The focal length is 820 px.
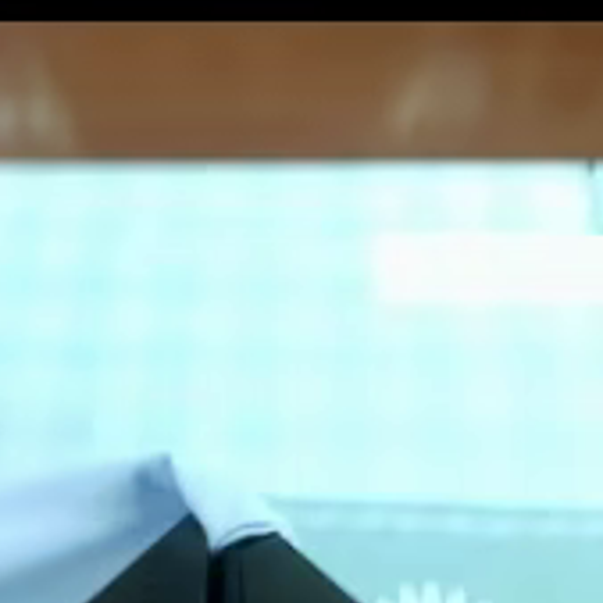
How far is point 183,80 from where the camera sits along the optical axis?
2.918 feet

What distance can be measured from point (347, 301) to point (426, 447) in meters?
0.15

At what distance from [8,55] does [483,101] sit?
0.51 meters

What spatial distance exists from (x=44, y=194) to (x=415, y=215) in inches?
14.50

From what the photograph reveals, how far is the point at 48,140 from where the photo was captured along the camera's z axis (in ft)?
2.75

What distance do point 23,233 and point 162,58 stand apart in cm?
26.0

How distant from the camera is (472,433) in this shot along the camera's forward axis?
0.69 metres

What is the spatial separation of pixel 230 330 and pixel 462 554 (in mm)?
272

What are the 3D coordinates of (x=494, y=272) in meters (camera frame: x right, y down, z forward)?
(0.174, -0.025, 0.776)

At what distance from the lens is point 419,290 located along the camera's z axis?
0.76 meters

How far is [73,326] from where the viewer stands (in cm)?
73.1

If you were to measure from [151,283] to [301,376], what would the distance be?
170 mm

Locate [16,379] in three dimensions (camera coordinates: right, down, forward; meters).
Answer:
(-0.251, 0.068, 0.698)

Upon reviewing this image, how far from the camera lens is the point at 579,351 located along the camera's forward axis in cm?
73.4

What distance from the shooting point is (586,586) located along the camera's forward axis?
24.60 inches

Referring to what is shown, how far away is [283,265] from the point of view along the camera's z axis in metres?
0.78

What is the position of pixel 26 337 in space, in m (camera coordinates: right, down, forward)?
(-0.249, 0.032, 0.722)

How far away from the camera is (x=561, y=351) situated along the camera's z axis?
733 millimetres
